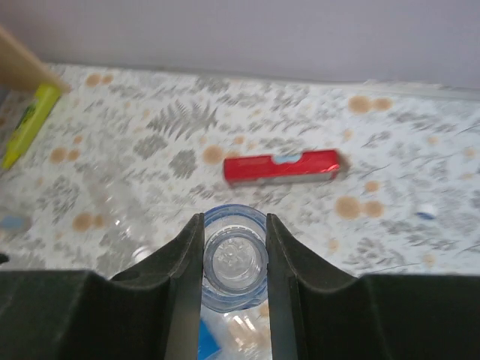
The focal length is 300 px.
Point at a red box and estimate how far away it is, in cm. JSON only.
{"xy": [320, 165], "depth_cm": 46.9}
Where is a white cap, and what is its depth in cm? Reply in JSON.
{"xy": [425, 211], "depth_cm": 46.0}
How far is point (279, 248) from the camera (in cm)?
9.9
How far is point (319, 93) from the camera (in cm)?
57.3
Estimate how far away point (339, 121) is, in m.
0.543
